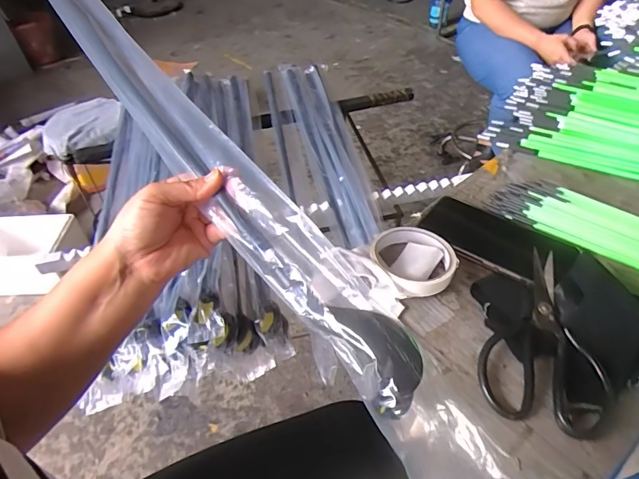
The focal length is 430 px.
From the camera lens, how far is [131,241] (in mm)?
315

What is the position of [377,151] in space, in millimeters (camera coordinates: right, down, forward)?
(271, -411, 1990)

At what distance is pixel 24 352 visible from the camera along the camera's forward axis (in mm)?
330

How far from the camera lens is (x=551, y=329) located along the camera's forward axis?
378mm

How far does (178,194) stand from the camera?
31.7cm

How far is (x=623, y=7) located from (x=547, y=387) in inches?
34.63

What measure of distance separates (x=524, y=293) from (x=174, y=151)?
1.142 feet

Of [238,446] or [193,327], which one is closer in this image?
[238,446]

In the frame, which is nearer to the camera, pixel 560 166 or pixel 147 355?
pixel 560 166

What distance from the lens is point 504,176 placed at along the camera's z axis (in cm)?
55.2

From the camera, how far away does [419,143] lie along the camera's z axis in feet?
6.714

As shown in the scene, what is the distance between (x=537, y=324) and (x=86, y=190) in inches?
69.79

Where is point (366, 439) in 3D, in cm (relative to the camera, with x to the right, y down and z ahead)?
(6.0, 25.4, 54.1)

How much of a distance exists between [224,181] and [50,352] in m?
0.192

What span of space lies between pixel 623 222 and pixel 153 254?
46.4 cm

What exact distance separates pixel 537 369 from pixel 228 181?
0.305 m

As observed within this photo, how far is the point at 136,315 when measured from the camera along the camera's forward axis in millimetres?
341

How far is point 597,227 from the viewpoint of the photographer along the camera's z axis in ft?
1.484

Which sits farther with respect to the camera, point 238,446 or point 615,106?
point 615,106

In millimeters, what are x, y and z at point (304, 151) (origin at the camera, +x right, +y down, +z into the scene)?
(-39, -225, 1083)

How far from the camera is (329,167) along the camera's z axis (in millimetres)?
1006

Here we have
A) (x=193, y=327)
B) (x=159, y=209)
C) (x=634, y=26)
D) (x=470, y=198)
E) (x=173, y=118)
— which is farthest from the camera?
(x=634, y=26)

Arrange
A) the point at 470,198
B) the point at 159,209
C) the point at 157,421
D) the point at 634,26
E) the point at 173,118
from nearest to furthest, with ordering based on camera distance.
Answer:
the point at 159,209 < the point at 173,118 < the point at 470,198 < the point at 634,26 < the point at 157,421
